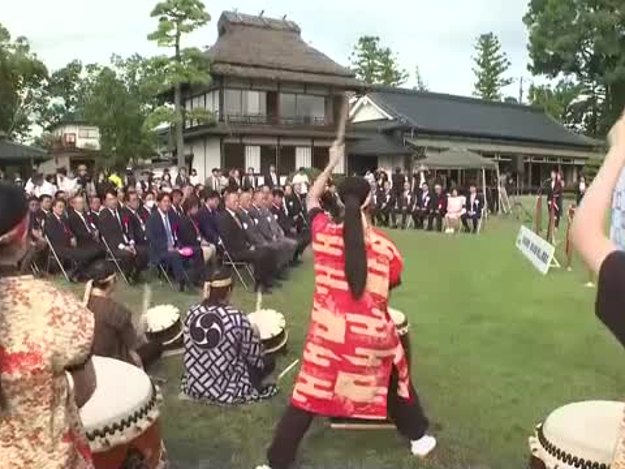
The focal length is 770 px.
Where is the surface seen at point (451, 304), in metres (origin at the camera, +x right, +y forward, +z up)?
(1.75, 9.61, -0.88)

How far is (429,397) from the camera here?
588 cm

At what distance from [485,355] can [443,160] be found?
22308 millimetres

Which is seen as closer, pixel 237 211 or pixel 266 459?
pixel 266 459

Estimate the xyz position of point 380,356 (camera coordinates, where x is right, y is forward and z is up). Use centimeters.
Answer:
(38, 428, -68)

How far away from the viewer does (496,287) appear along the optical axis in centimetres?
1087

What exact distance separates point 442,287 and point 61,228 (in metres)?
5.43

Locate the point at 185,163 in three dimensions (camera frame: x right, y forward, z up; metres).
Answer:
(-5.21, 31.65, 2.92)

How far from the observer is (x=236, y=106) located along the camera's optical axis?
101 feet

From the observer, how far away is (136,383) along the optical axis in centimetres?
374

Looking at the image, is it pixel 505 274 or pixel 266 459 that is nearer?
pixel 266 459

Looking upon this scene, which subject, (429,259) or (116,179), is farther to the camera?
(116,179)

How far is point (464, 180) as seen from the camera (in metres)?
31.3

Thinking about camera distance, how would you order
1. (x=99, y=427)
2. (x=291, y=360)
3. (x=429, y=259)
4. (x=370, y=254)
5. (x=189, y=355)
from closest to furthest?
1. (x=99, y=427)
2. (x=370, y=254)
3. (x=189, y=355)
4. (x=291, y=360)
5. (x=429, y=259)

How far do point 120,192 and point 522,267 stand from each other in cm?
713

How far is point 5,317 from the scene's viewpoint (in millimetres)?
2162

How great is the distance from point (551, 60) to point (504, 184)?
7.57 m

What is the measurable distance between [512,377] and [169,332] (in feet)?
9.92

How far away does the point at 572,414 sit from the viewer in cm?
343

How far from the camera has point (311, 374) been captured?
169 inches

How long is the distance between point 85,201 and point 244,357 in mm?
6842

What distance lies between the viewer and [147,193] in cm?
1473

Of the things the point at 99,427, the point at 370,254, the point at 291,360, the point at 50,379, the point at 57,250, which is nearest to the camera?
the point at 50,379
